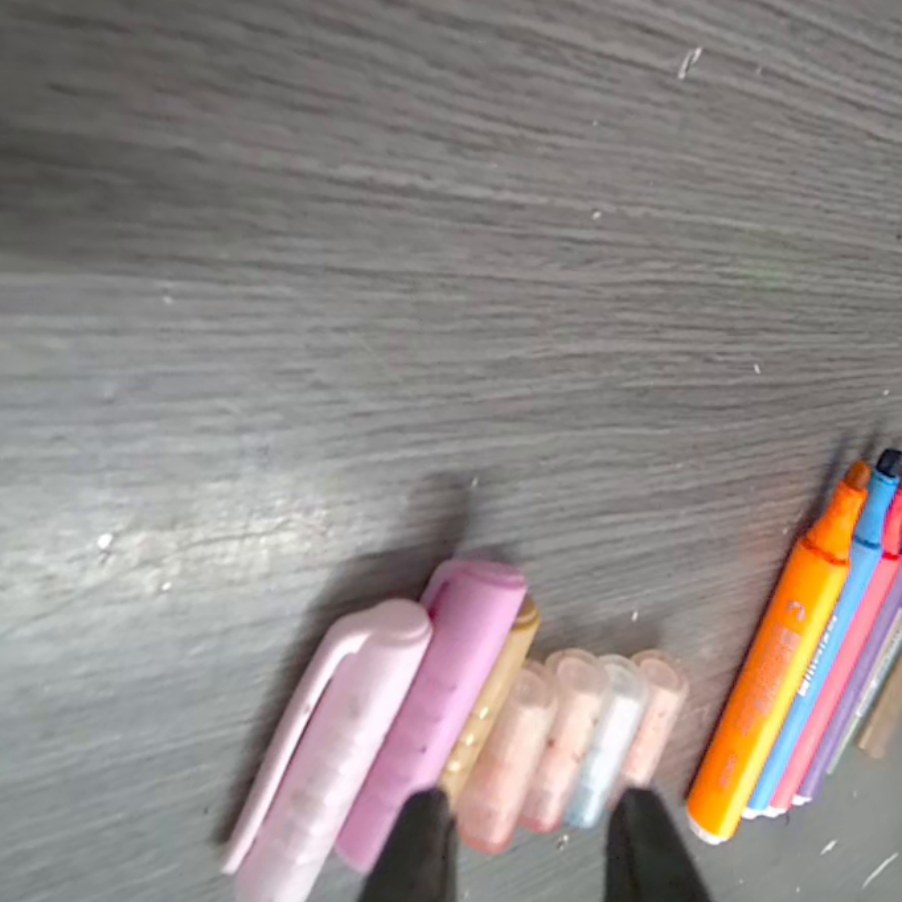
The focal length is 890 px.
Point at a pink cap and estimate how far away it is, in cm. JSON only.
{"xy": [488, 803], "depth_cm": 18.2}
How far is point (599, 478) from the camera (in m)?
0.182
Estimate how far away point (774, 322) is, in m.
0.198
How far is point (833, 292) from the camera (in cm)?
20.9
